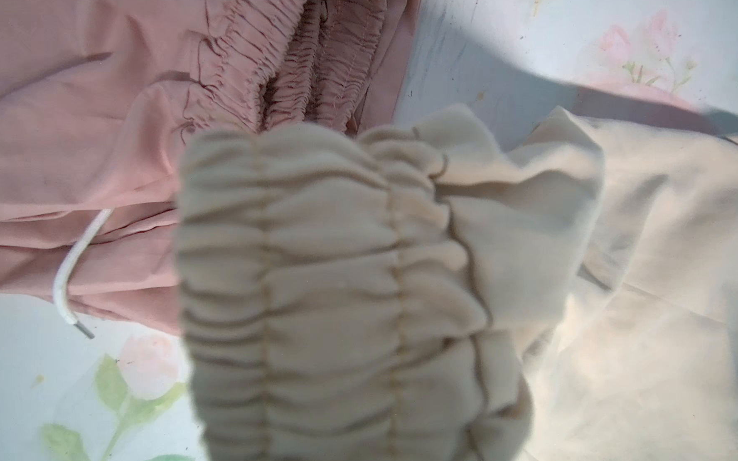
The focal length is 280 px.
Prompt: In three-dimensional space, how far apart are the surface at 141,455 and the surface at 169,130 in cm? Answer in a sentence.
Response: The actual distance between the surface at 141,455 and the surface at 169,130 is close to 21.0 cm.

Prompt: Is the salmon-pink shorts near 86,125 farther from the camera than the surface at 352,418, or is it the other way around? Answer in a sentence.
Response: Comparing the salmon-pink shorts near 86,125 with the surface at 352,418, the object at greater depth is the salmon-pink shorts near 86,125.

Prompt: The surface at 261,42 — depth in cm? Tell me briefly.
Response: The surface at 261,42 sits 12.7 cm from the camera.

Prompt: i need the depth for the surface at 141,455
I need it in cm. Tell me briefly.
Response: The scene depth at the surface at 141,455 is 18.7 cm.

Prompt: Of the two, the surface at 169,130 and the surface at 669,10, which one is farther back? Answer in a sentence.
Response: Given the surface at 169,130 and the surface at 669,10, the farther one from the lens is the surface at 669,10.

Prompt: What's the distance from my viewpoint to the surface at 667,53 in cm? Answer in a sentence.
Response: From the look of it, the surface at 667,53 is 22.2 cm from the camera.

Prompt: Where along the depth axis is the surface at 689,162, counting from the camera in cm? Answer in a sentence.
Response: The camera is separated from the surface at 689,162 by 22.0 cm.

